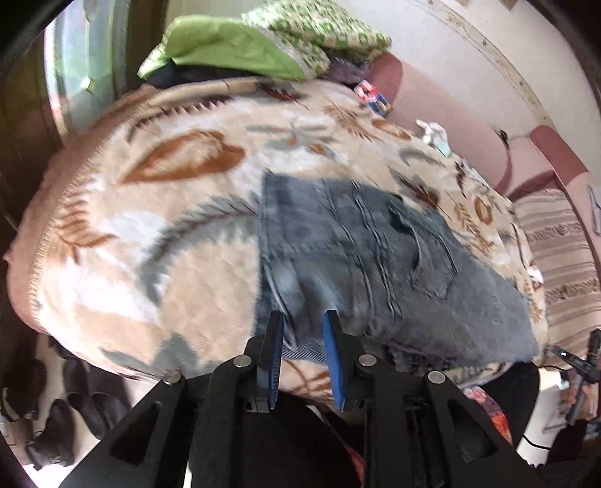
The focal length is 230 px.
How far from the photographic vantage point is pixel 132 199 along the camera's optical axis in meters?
0.20

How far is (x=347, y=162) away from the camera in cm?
35.5

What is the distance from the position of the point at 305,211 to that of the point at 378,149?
1.085 feet

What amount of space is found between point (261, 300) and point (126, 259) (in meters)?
0.14

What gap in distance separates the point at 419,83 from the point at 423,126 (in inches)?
6.27

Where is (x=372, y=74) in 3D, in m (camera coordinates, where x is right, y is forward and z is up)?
(0.235, 0.541, 0.595)

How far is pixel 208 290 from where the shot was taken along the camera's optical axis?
0.19 metres

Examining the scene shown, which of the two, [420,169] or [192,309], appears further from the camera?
[420,169]

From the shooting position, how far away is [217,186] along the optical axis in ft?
0.79

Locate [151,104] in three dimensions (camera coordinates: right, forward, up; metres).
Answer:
(-0.254, 0.268, 0.265)

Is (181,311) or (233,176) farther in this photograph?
(233,176)

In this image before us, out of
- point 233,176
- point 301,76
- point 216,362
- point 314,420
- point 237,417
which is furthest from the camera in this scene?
point 301,76

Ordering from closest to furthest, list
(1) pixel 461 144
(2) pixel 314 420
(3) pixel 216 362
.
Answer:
(3) pixel 216 362
(2) pixel 314 420
(1) pixel 461 144

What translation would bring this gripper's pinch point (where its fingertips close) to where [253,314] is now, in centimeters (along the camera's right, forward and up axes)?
(-4.0, 6.4, -1.4)

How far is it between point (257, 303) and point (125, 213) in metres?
0.17

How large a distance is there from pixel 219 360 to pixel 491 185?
1.15 m

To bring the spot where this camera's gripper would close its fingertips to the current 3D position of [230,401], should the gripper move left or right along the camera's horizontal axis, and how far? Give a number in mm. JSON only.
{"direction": "left", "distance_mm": 20}

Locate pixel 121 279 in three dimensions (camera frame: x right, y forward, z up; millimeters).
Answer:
(-163, 165, -20)

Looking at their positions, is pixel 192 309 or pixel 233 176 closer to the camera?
pixel 192 309

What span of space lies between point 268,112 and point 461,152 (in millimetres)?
747

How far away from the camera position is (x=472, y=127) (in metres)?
0.58

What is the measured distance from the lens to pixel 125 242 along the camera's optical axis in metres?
0.18

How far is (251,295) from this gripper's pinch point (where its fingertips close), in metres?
0.08

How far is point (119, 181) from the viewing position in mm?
201

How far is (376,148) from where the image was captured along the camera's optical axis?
431mm

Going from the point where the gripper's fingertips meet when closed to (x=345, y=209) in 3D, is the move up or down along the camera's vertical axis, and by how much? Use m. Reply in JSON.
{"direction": "up", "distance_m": 0.084}

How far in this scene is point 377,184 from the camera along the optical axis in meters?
0.35
